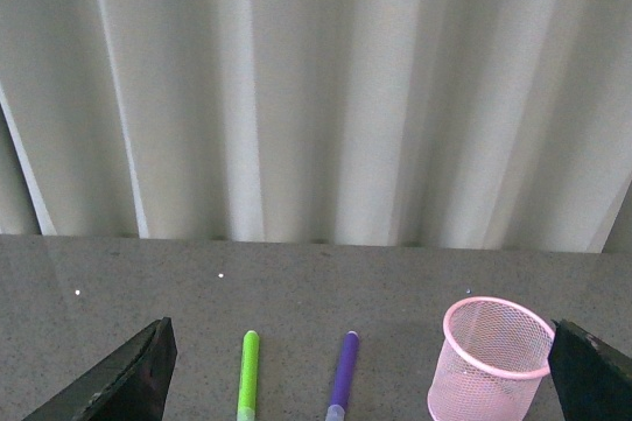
How far to the side of the end effector does the green marker seen at x=245, y=392 lie in cm? Round it. Use a full sentence.
Centering the tool tip on the green marker seen at x=245, y=392 calls for a sideways translation of 7 centimeters to the left.
which way in the cam pic up or down so the jaws face the purple pen seen at x=339, y=390
Use a full sentence.
Per the wrist feed, pointing the jaws at the purple pen seen at x=339, y=390 needs a move down.
How much approach distance remains between the fingertips and the purple pen seen at x=339, y=390 in cm? Round it. Use a full sentence.
In the pointing direction, the distance still to close between the jaws and the purple pen seen at x=339, y=390 is 23 centimeters.
How far forward of the tool tip is the green marker seen at x=245, y=392, along the tool axis in cm? Round it. Use a full sentence.
Moving straight along its axis, the tool tip reaches the level of the green marker seen at x=245, y=392 after 22 centimeters.
